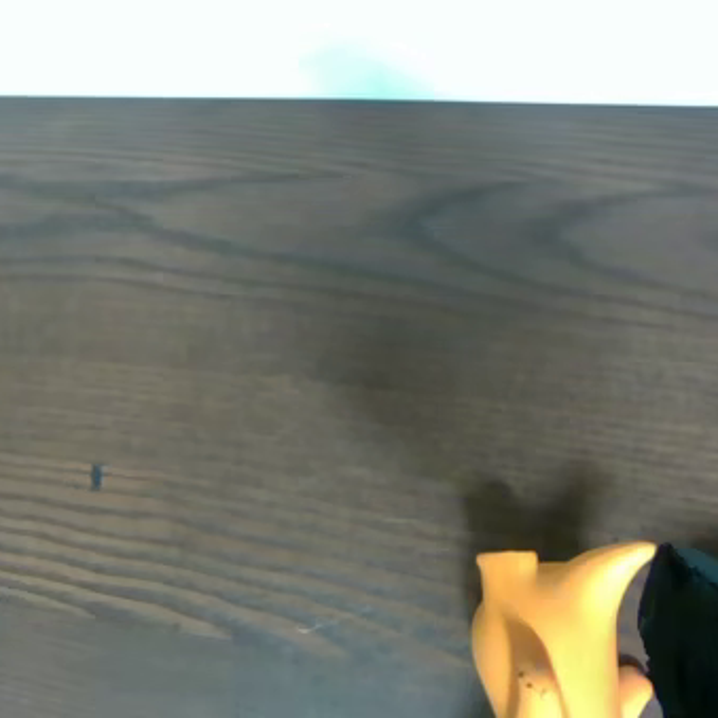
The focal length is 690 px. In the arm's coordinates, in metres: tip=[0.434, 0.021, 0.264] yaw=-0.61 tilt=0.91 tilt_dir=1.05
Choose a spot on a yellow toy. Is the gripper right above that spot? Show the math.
Yellow toy: pixel (545, 621)
Going straight down, the gripper lands at: (364, 644)
Error right in the picture ≈ 0.075 m
Error up in the picture ≈ 0.006 m
Picture right, in the arm's axes = (cos(yaw), sin(yaw)) = (cos(-0.61), sin(-0.61)) = (0.820, -0.573)
Picture up, in the arm's axes = (-sin(yaw), cos(yaw)) = (0.573, 0.820)
Move = error right * picture right + error up * picture up = 0.075 * (0.820, -0.573) + 0.006 * (0.573, 0.820) = (0.065, -0.038) m
Goal = tip + move = (0.434, 0.021) + (0.065, -0.038) = (0.499, -0.017) m
Length of the move = sqrt(0.065^2 + (-0.038)^2) = 0.075 m
Lined up (within 0.02 m)? 0.075 >= 0.02, so no
